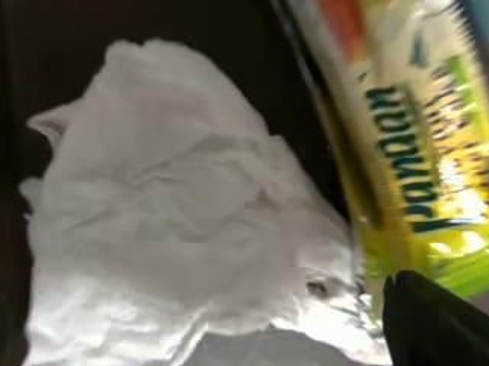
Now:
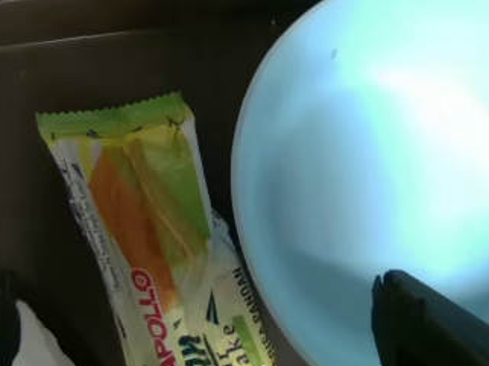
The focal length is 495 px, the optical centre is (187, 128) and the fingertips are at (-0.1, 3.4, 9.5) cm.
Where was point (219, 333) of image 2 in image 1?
[424, 79]
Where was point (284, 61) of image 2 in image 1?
out of view
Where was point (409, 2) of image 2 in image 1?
out of view
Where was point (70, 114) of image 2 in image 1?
out of view
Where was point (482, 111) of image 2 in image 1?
out of view
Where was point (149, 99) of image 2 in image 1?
out of view
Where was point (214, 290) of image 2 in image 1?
[421, 30]
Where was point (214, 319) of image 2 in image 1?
[421, 63]
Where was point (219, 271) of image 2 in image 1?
[431, 6]
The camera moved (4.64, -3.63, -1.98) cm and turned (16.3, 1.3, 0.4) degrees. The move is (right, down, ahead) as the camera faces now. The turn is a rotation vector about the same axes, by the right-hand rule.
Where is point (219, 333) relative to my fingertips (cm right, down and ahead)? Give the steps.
Same point in image 1: (424, 79)
Lens distortion: small
Without the rotation = (424, 79) rotated by (-16.3, -1.3, -0.4) degrees = (413, 219)
Disparity in x = 413 - 219 = 194 px
Pixels from centre = 413 - 187 = 226 px
Depth = (focal length × move right - pixels from centre × move ahead) / disparity = (495 × 4.64 - 226 × (-1.98)) / 194 = (2296.8 - (-447.48)) / 194 = 2744.28 / 194 = 14.1 cm
Right of the camera = (x - centre x) × depth / focal length = (219 - 187) × 14.1 / 495 = 0.9 cm
Down from the camera = (y - centre y) × depth / focal length = (333 - 128) × 14.1 / 495 = 5.8 cm
Offset = (right, down, depth) - fingertips = (0.9, 5.8, 14.1) - (-0.1, 3.4, 9.5) = (1.0, 2.4, 4.6) cm
If I closed now, would that point be between the fingertips? no
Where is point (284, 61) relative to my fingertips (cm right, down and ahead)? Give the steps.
Same point in image 1: out of view, so can't triangulate
Estimated depth ≈ 13.4 cm
Right of the camera = (x - centre x) × depth / focal length = (284 - 187) × 13.4 / 495 = 2.6 cm
Down from the camera = (y - centre y) × depth / focal length = (61 - 128) × 13.4 / 495 = -1.8 cm
Offset = (right, down, depth) - fingertips = (2.6, -1.8, 13.4) - (-0.1, 3.4, 9.5) = (2.7, -5.2, 3.9) cm
If I closed now, would that point be between the fingertips? no
